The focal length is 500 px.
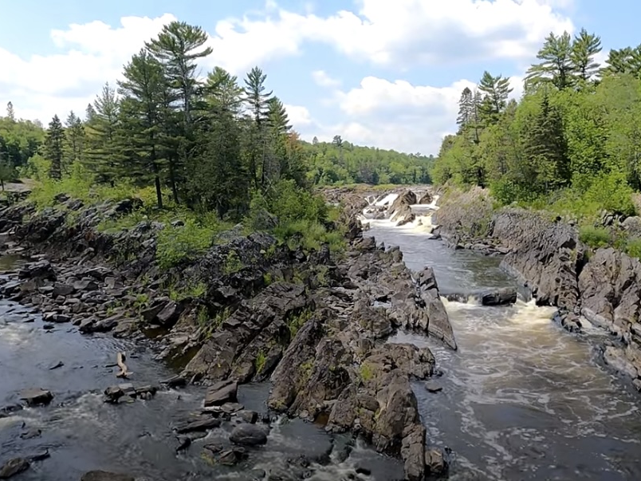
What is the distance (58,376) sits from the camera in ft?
64.0

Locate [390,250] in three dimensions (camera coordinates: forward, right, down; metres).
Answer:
(45.21, 6.36, 0.95)

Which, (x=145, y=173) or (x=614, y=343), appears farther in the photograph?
(x=145, y=173)

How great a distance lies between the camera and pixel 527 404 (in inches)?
696

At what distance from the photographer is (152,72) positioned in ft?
140

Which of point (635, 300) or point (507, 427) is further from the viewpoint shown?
point (635, 300)

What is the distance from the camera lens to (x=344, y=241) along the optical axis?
163 feet

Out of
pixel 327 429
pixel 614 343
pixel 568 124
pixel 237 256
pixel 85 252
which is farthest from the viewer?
pixel 568 124

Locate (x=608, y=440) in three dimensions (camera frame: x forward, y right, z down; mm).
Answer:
(15247, 8888, 6172)

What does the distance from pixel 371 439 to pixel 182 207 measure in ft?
109

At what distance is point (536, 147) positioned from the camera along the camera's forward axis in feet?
169

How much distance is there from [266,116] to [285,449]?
4830 centimetres

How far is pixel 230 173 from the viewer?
4035cm

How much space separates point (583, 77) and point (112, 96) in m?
62.0

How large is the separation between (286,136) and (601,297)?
45.0m

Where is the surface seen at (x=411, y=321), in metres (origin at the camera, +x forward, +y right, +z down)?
(26.07, 4.80, 4.24)

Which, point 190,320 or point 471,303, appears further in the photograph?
point 471,303

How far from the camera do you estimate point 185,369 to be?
64.3 ft

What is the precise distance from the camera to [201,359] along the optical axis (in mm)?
19761

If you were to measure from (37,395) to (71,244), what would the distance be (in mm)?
30043

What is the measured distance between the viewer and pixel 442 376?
20.0 m

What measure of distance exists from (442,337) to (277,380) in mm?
9637

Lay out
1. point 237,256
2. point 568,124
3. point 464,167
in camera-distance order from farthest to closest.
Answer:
1. point 464,167
2. point 568,124
3. point 237,256
